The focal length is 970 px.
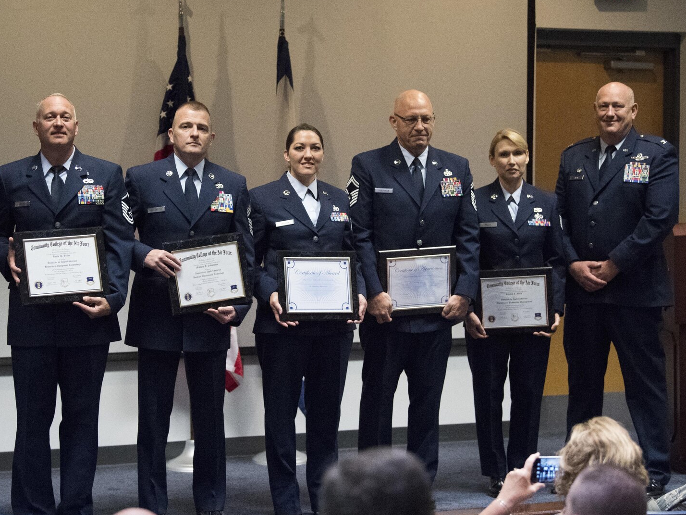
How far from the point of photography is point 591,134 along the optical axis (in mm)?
6513

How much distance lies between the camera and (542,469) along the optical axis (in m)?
2.51

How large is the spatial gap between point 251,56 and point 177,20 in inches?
18.6

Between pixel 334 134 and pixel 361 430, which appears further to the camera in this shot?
pixel 334 134

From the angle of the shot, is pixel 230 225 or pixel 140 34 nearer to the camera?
pixel 230 225

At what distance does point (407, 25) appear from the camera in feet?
19.6

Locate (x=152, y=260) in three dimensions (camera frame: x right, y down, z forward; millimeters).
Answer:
(-783, 12, 3948)

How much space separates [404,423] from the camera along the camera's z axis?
606cm

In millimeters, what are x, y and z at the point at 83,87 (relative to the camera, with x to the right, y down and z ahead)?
(-1462, -958, 5369)

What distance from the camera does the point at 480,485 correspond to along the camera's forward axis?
197 inches

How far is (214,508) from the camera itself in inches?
163

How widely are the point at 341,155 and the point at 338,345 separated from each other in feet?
6.13

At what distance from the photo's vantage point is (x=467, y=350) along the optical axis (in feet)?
17.8

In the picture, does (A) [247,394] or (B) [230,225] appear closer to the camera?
(B) [230,225]

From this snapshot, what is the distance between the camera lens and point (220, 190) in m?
4.16

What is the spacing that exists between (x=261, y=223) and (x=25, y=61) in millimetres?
1938

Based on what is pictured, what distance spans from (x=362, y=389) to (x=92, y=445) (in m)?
1.26

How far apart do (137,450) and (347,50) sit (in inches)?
109

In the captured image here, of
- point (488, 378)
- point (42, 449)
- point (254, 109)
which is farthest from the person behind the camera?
point (254, 109)

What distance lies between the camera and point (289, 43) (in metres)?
5.73

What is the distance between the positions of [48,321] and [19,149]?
67.3 inches

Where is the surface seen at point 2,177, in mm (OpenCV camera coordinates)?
(-1433, -335, 3999)

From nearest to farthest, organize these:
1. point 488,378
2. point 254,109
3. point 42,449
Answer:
point 42,449
point 488,378
point 254,109
